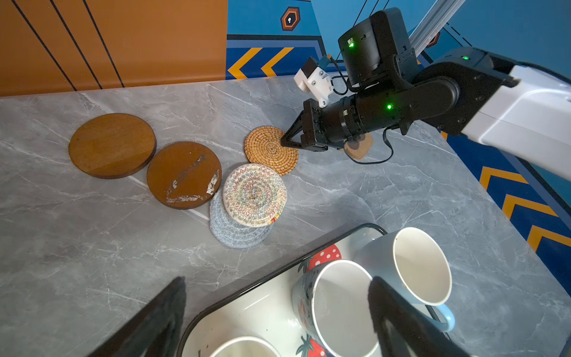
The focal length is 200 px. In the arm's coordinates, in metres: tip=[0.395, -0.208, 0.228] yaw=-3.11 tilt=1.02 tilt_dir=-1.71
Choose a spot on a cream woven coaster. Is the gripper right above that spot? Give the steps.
Cream woven coaster: at (253, 194)
Spot straight below the gripper: (237, 297)
Offset right in the image ≈ 0.014 m
Offset up in the image ≈ 0.139 m
Image right, in the arm's axes = (cos(yaw), sin(yaw)) = (cos(-3.11), sin(-3.11)) = (-1.000, -0.032)
Image up, in the arm's axes = (-sin(yaw), cos(yaw)) = (0.032, -1.000)
Move = offset right × image right + offset up × image up = 0.014 × (-1.000, -0.032) + 0.139 × (0.032, -1.000) = (-0.010, -0.139) m
Target = tip + move = (0.395, -0.208) + (-0.010, -0.139) = (0.385, -0.347) m
Length of the move = √((-0.010)² + (-0.139)²) = 0.139 m
Lined up (within 0.02 m)? 0.139 ≥ 0.02, so no
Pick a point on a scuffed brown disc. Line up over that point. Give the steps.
Scuffed brown disc: at (183, 175)
Spot straight below the gripper: (237, 297)
Offset right in the image ≈ -0.097 m
Offset up in the image ≈ 0.158 m
Image right, in the arm's axes = (cos(yaw), sin(yaw)) = (cos(-3.11), sin(-3.11)) = (-1.000, -0.032)
Image up, in the arm's axes = (-sin(yaw), cos(yaw)) = (0.032, -1.000)
Move = offset right × image right + offset up × image up = -0.097 × (-1.000, -0.032) + 0.158 × (0.032, -1.000) = (0.102, -0.155) m
Target = tip + move = (0.395, -0.208) + (0.102, -0.155) = (0.497, -0.363) m
Length of the move = √(0.102² + (-0.155)²) = 0.186 m
Lined up before moving (within 0.02 m)? 0.186 ≥ 0.02, so no
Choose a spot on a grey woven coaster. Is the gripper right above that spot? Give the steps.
Grey woven coaster: at (238, 235)
Spot straight below the gripper: (237, 297)
Offset right in the image ≈ -0.005 m
Offset up in the image ≈ 0.076 m
Image right, in the arm's axes = (cos(yaw), sin(yaw)) = (cos(-3.11), sin(-3.11)) = (-1.000, -0.032)
Image up, in the arm's axes = (-sin(yaw), cos(yaw)) = (0.032, -1.000)
Move = offset right × image right + offset up × image up = -0.005 × (-1.000, -0.032) + 0.076 × (0.032, -1.000) = (0.007, -0.076) m
Target = tip + move = (0.395, -0.208) + (0.007, -0.076) = (0.402, -0.284) m
Length of the move = √(0.007² + (-0.076)²) = 0.076 m
Lined up (within 0.02 m)? 0.076 ≥ 0.02, so no
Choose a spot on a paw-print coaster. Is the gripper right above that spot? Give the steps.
Paw-print coaster: at (358, 148)
Spot straight below the gripper: (237, 297)
Offset right in the image ≈ 0.243 m
Offset up in the image ≈ 0.267 m
Image right, in the arm's axes = (cos(yaw), sin(yaw)) = (cos(-3.11), sin(-3.11)) = (-1.000, -0.032)
Image up, in the arm's axes = (-sin(yaw), cos(yaw)) = (0.032, -1.000)
Move = offset right × image right + offset up × image up = 0.243 × (-1.000, -0.032) + 0.267 × (0.032, -1.000) = (-0.234, -0.275) m
Target = tip + move = (0.395, -0.208) + (-0.234, -0.275) = (0.161, -0.483) m
Length of the move = √((-0.234)² + (-0.275)²) = 0.361 m
Lined up (within 0.02 m)? 0.361 ≥ 0.02, so no
